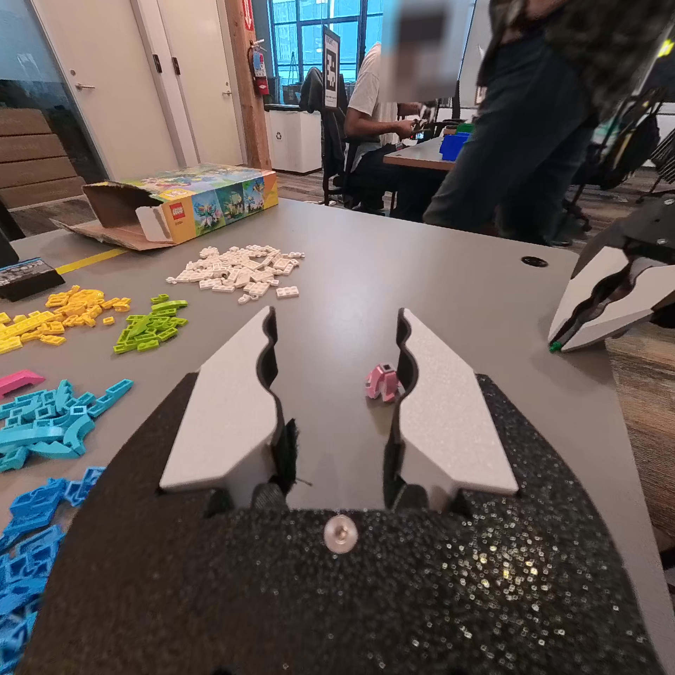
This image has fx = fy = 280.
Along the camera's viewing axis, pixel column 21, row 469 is 16.9 centimeters out.
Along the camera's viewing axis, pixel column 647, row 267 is 23.6 centimeters out.
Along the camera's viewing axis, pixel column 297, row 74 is 484.3 centimeters out.
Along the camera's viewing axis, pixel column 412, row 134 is 168.8 centimeters out.
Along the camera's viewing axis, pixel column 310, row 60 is 470.7 centimeters out.
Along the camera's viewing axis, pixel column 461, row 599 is 4.3 centimeters out.
